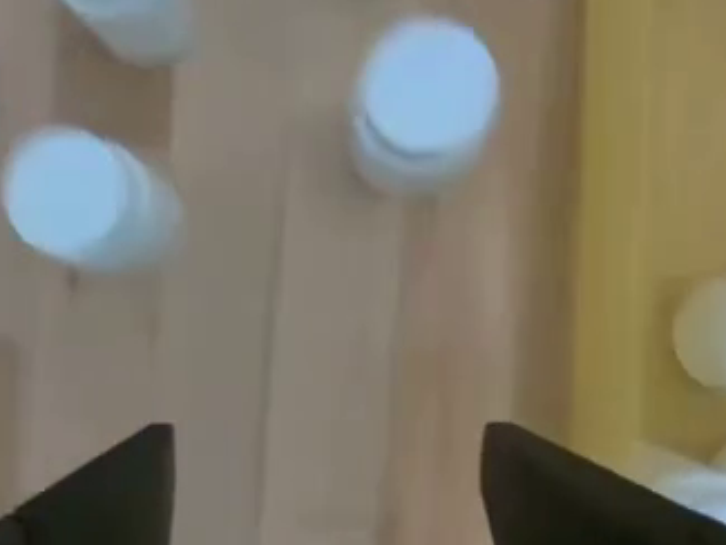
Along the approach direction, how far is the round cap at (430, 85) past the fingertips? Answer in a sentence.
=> The round cap at (430, 85) lies ahead of the gripper tips, along the gripper axis, by 10.5 cm.
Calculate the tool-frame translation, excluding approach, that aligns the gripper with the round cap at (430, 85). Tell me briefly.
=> Shift 3.4 cm to the right and 4.8 cm up.
